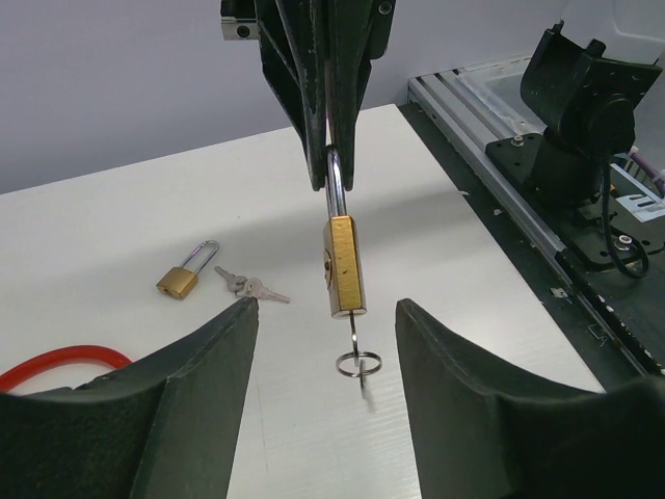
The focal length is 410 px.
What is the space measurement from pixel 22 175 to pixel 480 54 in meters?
0.716

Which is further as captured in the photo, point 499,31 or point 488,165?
point 499,31

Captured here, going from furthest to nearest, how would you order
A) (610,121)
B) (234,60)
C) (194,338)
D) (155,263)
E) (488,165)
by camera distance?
(234,60) → (488,165) → (155,263) → (610,121) → (194,338)

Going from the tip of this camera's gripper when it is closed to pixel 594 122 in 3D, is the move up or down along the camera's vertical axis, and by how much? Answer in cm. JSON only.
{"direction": "up", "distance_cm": 11.9}

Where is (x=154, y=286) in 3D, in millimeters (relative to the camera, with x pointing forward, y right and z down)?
(394, -177, 30)

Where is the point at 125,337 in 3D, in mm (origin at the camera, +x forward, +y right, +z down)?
(356, -186, 72)

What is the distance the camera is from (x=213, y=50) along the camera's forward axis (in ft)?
1.751

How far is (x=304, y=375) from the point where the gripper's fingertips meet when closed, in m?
0.180

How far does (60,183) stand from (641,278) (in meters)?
0.674

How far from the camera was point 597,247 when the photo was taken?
0.350 m

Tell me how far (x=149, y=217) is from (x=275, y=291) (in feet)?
0.670

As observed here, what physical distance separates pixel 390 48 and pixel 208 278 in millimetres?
433

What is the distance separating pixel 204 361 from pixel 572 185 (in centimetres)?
38.4

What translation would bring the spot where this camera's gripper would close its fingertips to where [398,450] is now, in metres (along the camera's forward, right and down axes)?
(0.118, 0.046, 0.111)

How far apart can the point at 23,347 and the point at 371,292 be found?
1.046ft

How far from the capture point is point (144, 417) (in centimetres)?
6.2

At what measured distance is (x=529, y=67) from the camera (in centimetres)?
34.7

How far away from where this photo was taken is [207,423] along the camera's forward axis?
0.302 feet

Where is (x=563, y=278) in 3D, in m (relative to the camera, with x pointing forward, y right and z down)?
(0.364, 0.208, 0.020)

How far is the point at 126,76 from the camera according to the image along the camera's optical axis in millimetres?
530

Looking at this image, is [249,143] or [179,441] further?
[249,143]

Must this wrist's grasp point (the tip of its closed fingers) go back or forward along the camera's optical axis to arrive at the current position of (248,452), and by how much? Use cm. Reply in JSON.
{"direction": "forward", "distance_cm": 12.8}

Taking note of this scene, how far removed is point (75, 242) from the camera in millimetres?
453

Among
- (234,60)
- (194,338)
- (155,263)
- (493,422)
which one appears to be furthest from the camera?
(234,60)

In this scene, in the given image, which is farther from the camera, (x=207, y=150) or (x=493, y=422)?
(x=207, y=150)

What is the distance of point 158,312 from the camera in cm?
37.1

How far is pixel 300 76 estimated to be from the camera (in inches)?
5.69
